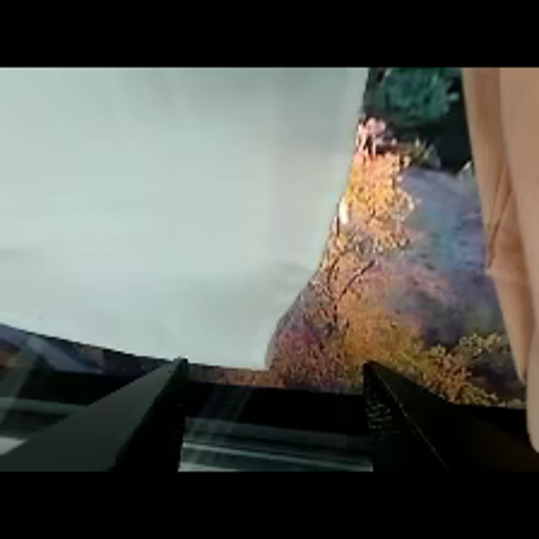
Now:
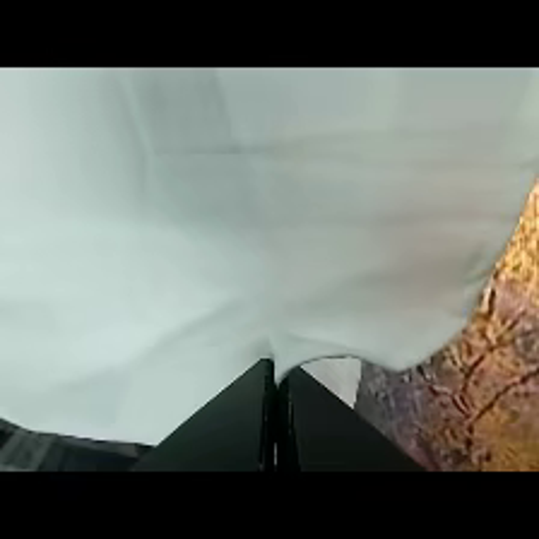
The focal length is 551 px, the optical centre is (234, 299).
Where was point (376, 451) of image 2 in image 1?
on the gripper
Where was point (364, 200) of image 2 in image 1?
[262, 201]
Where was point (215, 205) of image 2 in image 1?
[172, 204]
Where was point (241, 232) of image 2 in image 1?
[189, 220]
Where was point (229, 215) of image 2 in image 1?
[181, 210]
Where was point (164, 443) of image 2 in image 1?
on the gripper
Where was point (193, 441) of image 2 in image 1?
on the gripper
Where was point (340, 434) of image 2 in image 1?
on the gripper
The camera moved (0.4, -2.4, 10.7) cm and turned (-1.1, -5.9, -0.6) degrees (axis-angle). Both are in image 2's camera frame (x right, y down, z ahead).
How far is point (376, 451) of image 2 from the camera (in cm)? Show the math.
Same point in image 1: it moves with the camera, so can't triangulate
Depth ≈ 10.9 cm
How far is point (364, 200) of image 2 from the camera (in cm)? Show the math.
Same point in image 1: (262, 201)
Lens distortion: small
With the camera's turn undone = (262, 201) rotated by (1.1, 5.9, 0.6) degrees = (321, 190)
Disparity in x = 321 − 364 = -43 px
Pixels from centre = 321 − 234 = 87 px
Depth = (focal length × move right − pixels from centre × move ahead) ÷ disparity = (551 × 0.4 − 87 × 10.7) ÷ (-43) = (220.4 − 930.9) ÷ (-43) = -710.5 ÷ (-43) = 16.5 cm
